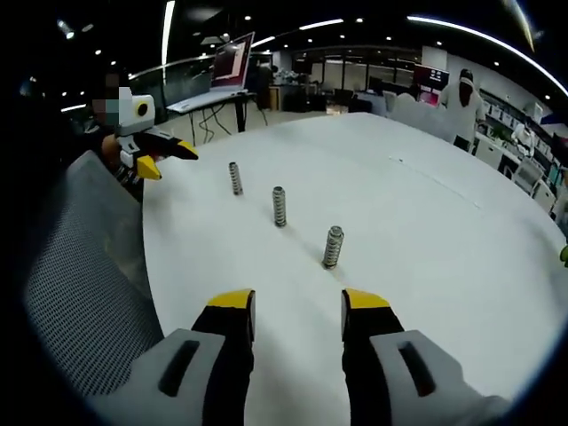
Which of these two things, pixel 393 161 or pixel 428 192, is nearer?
pixel 428 192

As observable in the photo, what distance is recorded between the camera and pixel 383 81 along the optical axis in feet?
10.449

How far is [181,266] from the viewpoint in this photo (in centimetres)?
20.1

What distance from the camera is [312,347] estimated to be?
5.24 inches

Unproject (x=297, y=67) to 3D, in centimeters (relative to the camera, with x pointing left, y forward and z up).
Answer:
(-16.2, 377.8, 362.4)

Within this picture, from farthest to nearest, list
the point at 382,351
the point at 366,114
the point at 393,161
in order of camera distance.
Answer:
the point at 366,114
the point at 393,161
the point at 382,351

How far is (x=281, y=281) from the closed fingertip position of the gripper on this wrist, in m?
0.069

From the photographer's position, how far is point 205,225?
261 millimetres

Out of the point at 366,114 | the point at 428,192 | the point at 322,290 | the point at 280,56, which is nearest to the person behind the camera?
the point at 322,290

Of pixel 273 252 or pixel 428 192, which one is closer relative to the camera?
pixel 273 252

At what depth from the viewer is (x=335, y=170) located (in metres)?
0.384

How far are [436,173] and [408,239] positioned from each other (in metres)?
0.321

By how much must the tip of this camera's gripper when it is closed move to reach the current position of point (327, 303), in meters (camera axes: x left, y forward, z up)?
(-0.032, 0.043, -0.032)

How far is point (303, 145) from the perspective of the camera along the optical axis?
0.504 metres

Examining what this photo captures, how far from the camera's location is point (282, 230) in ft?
0.826

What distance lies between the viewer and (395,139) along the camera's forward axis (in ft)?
1.979

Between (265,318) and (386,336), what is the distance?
0.434 ft

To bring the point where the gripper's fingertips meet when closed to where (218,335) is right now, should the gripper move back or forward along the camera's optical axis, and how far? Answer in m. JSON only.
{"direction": "back", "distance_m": 0.066}

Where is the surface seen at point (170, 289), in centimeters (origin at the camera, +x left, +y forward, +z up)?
(14.3, 17.4, -9.6)

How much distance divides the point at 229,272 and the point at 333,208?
178 millimetres

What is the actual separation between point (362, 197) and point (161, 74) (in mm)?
5860

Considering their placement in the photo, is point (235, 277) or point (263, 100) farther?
point (263, 100)

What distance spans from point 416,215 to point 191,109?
656 millimetres

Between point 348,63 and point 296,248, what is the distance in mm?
5173

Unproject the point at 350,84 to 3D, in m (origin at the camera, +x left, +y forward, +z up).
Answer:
(-1.455, 3.749, 3.089)

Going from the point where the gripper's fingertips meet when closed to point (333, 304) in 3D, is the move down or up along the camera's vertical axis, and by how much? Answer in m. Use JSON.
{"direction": "down", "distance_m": 0.033}

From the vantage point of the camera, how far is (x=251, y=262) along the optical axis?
211 millimetres
